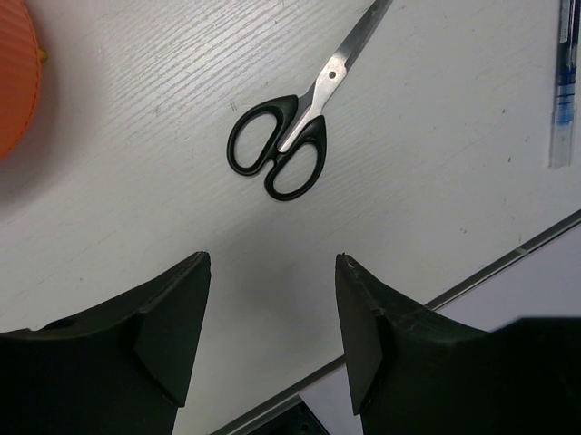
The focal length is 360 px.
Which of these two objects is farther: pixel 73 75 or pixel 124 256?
pixel 124 256

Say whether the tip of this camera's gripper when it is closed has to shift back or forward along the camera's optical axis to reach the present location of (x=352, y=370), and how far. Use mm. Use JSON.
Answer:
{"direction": "back", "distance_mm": 39}

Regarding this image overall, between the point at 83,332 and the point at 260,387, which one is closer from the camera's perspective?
the point at 83,332

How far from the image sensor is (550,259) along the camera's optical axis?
277 millimetres

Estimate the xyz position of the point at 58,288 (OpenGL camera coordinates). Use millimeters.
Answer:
(-157, -47, -247)

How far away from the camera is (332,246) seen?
0.259m

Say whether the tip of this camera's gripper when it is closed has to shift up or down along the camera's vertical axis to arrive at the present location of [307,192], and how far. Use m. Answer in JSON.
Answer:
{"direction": "up", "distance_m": 0.036}

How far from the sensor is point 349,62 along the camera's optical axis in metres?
0.227

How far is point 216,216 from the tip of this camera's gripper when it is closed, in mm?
106

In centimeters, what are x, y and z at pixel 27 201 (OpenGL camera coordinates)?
(-16.7, 1.3, -23.1)

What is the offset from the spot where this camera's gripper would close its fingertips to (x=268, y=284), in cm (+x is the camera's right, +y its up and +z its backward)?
(-0.6, -2.9, -11.2)

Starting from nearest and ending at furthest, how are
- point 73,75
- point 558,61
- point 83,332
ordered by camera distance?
point 83,332, point 73,75, point 558,61

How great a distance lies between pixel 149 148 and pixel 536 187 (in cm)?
27.8

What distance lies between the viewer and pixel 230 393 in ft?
0.923

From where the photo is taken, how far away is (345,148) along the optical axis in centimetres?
24.2

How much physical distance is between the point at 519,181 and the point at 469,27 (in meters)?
0.115

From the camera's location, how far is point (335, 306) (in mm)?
271

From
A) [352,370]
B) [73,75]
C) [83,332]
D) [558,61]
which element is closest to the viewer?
[83,332]

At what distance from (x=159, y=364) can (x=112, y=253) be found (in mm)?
176

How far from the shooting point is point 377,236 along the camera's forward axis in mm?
260

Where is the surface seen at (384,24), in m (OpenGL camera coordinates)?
(0.064, 0.125, -0.225)

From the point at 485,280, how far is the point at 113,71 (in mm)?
302

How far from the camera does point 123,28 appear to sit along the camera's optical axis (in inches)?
8.32

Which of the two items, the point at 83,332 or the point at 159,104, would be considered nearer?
the point at 83,332

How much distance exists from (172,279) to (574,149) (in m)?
0.294

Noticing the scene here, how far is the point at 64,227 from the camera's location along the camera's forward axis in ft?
0.777
